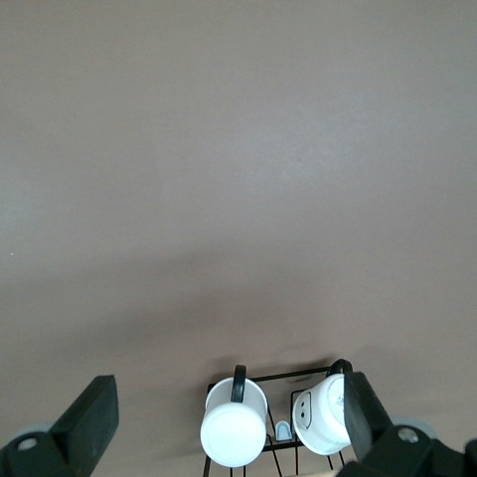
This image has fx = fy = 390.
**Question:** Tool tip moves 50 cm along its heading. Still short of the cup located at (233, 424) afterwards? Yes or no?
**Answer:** no

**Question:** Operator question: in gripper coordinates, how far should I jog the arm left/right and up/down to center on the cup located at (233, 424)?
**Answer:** left 1.7 cm; down 21.7 cm

